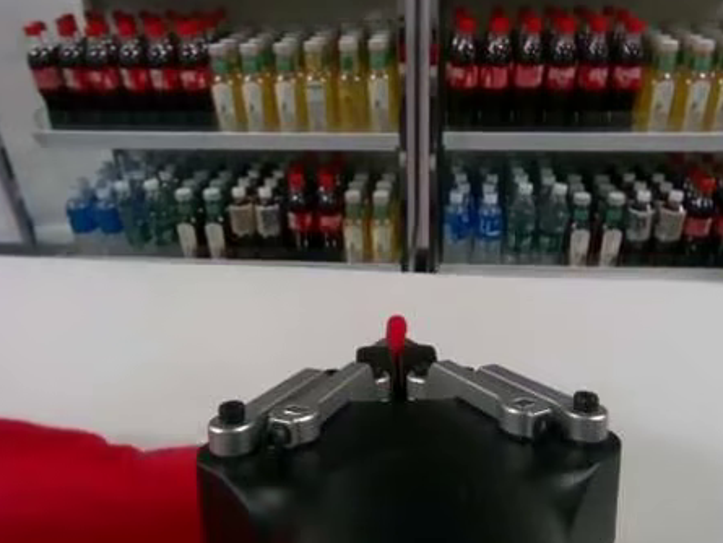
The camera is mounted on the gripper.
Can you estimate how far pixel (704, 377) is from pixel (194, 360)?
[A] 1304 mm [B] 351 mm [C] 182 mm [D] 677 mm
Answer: B
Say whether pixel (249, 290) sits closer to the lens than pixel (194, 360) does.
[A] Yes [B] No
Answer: B
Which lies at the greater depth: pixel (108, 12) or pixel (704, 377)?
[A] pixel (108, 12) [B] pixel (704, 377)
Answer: A
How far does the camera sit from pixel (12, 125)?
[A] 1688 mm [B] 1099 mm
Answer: A
